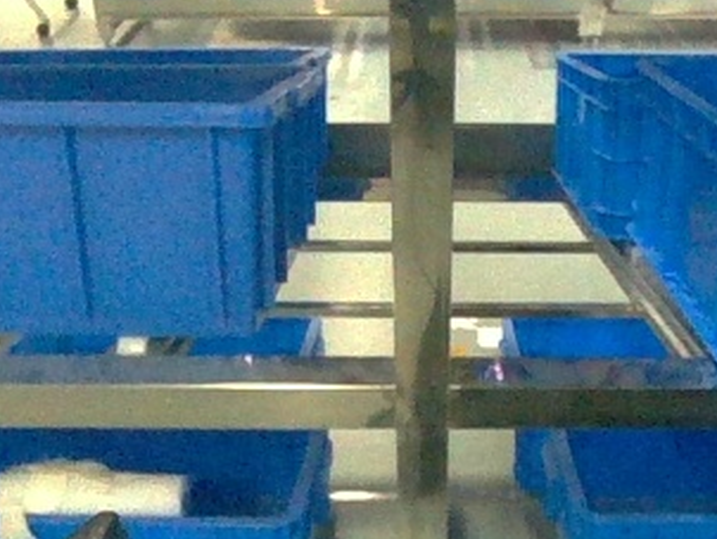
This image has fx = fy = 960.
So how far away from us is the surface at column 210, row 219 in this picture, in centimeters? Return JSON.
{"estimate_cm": 69.1}
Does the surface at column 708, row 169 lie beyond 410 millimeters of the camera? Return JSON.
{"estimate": true}
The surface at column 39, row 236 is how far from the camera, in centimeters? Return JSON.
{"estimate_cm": 70.6}
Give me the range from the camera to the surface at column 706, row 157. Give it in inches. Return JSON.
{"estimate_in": 26.9}
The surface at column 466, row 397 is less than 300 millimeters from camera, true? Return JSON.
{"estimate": false}
